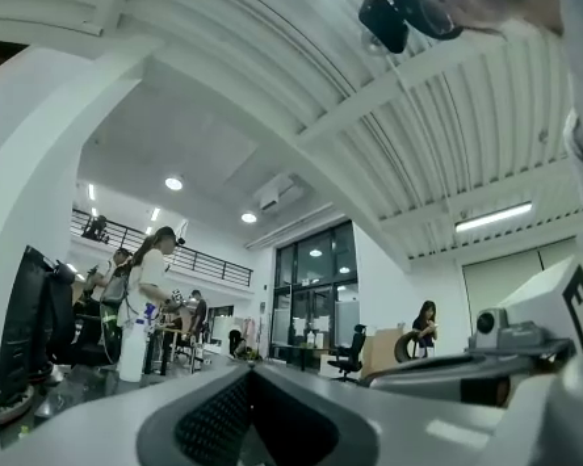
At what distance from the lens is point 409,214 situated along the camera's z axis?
9.025ft

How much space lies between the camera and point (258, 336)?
611.1 cm

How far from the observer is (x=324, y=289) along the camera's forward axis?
226.91 inches

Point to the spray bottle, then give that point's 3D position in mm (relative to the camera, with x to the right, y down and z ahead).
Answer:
(134,348), at (-513, 371, 452)

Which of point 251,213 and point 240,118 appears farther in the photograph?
point 251,213

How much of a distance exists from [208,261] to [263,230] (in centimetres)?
240.3

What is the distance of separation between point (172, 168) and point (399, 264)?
6544 mm

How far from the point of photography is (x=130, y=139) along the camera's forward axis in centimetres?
438.0

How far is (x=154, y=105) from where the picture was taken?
3.866m

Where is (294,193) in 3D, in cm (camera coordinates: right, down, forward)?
(11.3, -123.5, 631.8)

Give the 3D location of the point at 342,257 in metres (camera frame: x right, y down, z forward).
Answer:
(1.495, 0.705, 5.850)

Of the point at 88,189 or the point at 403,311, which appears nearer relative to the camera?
the point at 403,311

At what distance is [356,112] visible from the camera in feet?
5.008

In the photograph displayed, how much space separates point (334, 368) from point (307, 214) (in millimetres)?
4316

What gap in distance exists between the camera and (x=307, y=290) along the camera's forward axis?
6.135 meters

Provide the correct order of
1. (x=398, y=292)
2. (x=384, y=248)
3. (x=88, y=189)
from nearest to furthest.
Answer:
(x=384, y=248) < (x=398, y=292) < (x=88, y=189)

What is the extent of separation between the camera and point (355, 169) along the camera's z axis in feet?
7.263

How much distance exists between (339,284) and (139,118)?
700.9 cm
